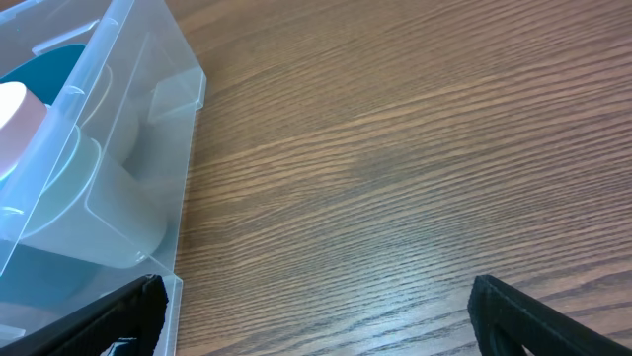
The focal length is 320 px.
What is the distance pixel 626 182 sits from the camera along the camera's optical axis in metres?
0.19

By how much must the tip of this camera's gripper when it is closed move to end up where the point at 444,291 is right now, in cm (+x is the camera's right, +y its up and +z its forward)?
(7.6, -3.1, 8.9)

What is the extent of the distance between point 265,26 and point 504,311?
17.52 inches

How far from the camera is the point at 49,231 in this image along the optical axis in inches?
5.77

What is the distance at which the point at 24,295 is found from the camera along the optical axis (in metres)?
0.14

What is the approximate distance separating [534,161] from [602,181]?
0.04 meters

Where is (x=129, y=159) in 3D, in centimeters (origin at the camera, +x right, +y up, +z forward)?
(-12.6, 1.2, 21.8)

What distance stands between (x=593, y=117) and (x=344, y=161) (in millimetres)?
174

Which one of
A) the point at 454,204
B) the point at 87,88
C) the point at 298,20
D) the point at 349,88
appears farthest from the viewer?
the point at 298,20

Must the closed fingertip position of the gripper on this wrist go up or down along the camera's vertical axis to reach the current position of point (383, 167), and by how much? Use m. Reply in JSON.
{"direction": "up", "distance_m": 0.042}

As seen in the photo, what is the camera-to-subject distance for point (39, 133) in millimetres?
154

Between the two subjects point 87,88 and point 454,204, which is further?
point 454,204

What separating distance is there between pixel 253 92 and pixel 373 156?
171 millimetres

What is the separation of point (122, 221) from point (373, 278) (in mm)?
162

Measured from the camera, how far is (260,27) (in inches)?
17.24

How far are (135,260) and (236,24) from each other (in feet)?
1.24

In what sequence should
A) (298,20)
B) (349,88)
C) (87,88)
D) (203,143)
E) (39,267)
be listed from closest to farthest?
1. (39,267)
2. (87,88)
3. (349,88)
4. (203,143)
5. (298,20)

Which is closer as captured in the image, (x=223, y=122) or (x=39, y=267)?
(x=39, y=267)

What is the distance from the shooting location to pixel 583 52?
24.9 centimetres

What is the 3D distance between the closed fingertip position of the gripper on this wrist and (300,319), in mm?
118

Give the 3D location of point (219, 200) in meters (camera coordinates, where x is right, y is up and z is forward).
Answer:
(-0.081, -0.020, 0.277)

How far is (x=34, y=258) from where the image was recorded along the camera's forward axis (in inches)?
5.67

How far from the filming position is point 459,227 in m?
0.20

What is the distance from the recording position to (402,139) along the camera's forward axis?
0.26 meters

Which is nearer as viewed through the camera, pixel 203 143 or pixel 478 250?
pixel 478 250

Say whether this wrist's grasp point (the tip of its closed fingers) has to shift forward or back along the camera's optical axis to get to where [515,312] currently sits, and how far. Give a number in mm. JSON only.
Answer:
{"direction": "back", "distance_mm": 22}

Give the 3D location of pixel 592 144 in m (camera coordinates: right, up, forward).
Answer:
(0.182, 0.021, 0.206)
